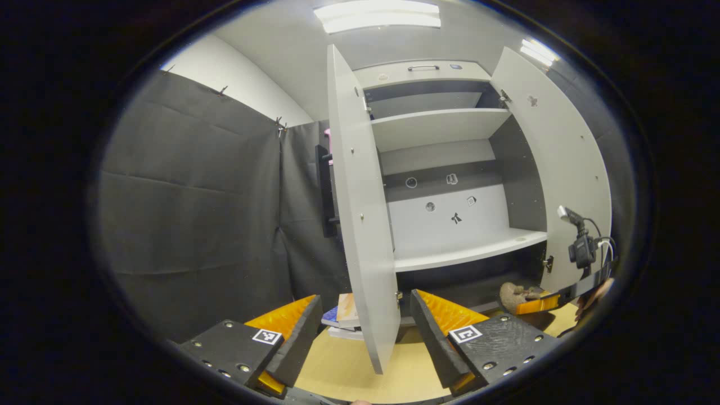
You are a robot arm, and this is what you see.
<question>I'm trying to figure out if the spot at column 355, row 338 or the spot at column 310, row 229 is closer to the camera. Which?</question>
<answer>the spot at column 355, row 338</answer>
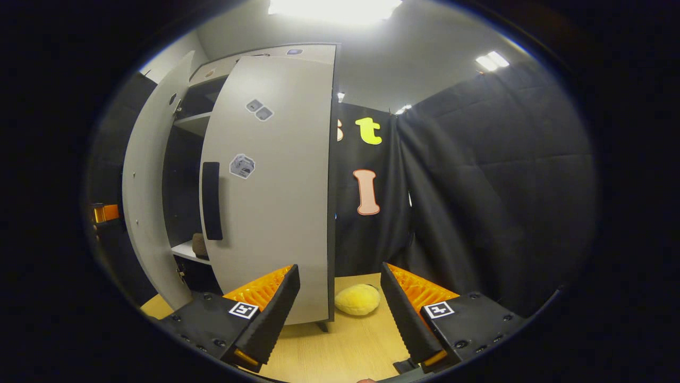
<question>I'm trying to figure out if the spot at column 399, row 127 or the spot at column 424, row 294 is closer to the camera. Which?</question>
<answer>the spot at column 424, row 294</answer>
